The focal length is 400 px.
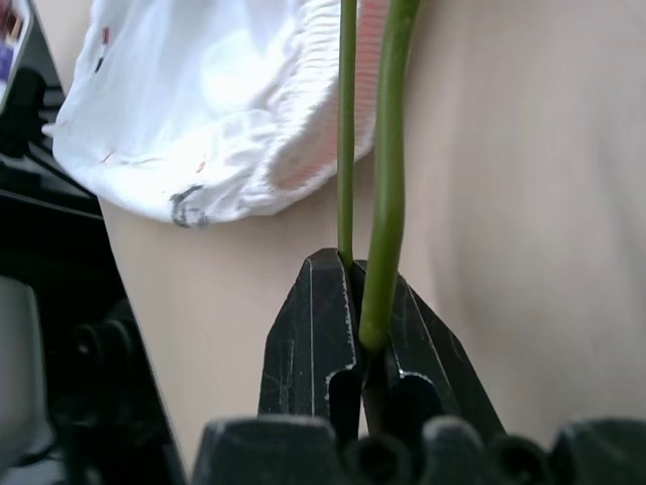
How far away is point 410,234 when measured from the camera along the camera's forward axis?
13.9cm

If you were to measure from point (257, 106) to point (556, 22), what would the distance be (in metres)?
0.118

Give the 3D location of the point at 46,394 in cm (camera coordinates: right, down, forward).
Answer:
(-19.2, 10.8, 27.9)

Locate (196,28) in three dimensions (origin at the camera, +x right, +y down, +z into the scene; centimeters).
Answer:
(-7.4, -12.7, 23.9)

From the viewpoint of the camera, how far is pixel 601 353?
0.103 metres

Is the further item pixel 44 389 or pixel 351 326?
pixel 44 389

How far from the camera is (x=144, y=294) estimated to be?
235 millimetres

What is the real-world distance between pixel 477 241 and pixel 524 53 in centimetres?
5.9

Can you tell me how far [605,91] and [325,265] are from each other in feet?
0.313

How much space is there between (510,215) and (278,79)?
0.367ft

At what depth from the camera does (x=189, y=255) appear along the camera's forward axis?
20.7 centimetres

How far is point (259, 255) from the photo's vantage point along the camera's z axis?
172mm

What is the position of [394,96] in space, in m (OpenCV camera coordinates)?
(0.011, -0.020, 0.056)

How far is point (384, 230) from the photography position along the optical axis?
2.27 inches

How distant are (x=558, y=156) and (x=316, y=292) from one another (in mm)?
88

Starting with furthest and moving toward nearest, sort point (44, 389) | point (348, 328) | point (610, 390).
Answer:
point (44, 389) > point (610, 390) > point (348, 328)

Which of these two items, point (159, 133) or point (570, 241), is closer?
point (570, 241)

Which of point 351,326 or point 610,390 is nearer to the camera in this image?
point 351,326

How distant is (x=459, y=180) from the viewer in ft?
0.427

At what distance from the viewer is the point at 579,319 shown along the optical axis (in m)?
0.106

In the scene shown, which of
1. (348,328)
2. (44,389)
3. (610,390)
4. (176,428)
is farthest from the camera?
(44,389)

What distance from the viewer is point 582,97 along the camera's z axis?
113 mm

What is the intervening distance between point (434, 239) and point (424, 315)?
0.069 meters
